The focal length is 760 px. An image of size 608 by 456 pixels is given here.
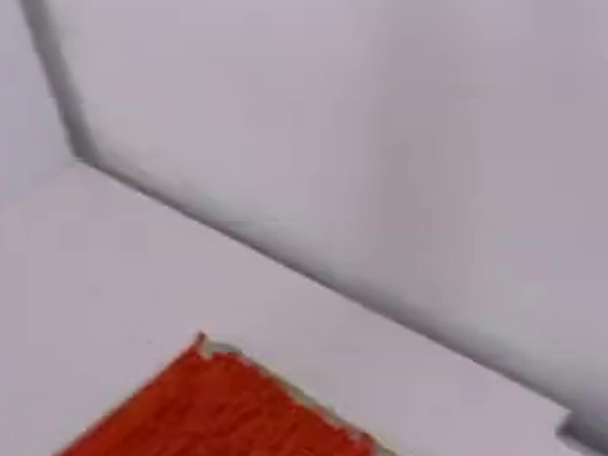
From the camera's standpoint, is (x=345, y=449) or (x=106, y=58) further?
(x=106, y=58)

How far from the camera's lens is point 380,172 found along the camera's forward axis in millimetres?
656

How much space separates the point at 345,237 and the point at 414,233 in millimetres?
91

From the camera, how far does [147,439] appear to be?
2.059 ft

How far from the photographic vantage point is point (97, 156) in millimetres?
1027

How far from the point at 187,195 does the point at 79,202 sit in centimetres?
14.2

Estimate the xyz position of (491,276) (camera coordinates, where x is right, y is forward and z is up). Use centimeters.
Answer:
(15.3, 63.0, -3.8)

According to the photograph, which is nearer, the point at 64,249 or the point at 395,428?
the point at 395,428

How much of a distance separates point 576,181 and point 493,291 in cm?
14.7

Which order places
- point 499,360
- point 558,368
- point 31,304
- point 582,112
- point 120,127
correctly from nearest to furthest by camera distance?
point 582,112, point 558,368, point 499,360, point 31,304, point 120,127

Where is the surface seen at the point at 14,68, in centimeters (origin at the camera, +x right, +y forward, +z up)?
(-36.0, 91.1, 19.8)

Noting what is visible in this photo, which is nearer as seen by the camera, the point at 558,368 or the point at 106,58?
the point at 558,368

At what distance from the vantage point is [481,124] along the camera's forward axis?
0.551 metres

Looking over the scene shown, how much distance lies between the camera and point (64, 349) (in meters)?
0.733

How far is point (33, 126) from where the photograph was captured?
37.78 inches

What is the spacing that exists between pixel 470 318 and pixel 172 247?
343 mm

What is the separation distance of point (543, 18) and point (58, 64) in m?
0.677

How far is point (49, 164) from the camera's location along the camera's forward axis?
39.28 inches

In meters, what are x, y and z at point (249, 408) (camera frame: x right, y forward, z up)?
(-0.046, 0.640, -0.149)

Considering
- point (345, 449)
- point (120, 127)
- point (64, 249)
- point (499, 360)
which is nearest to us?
point (345, 449)

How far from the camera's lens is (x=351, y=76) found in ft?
2.034

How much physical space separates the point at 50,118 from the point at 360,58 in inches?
20.98

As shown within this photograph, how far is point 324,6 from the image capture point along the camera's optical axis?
60.1cm
